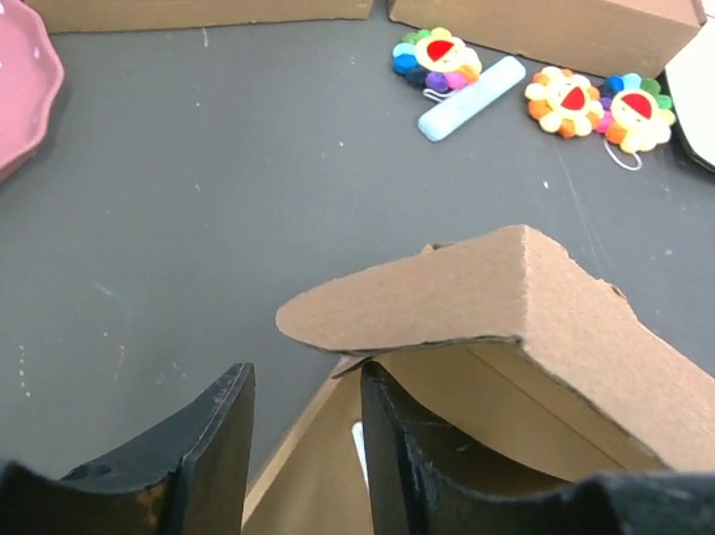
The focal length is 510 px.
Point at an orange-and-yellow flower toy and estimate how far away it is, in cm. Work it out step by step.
Location: (565, 105)
Endpoints: (526, 87), (601, 118)
Size in pixels = √((601 − 526)² + (118 − 87)²) = 81 px
Actual size ≈ 6.9 cm
Distance = focal length × actual size ÷ size in pixels = 510 × 6.9 ÷ 81 = 43.4 cm
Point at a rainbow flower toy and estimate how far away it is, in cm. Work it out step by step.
Location: (434, 59)
Endpoints: (402, 39), (472, 83)
Size in pixels = √((472 − 402)² + (83 − 39)²) = 83 px
Actual size ≈ 6.9 cm
Distance = focal length × actual size ÷ size in pixels = 510 × 6.9 ÷ 83 = 42.4 cm
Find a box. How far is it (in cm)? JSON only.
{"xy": [600, 34], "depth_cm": 42.9}
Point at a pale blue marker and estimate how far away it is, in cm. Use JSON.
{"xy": [436, 124], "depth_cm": 38.3}
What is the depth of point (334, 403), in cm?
29.7
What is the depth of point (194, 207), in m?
0.325
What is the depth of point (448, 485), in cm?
6.2
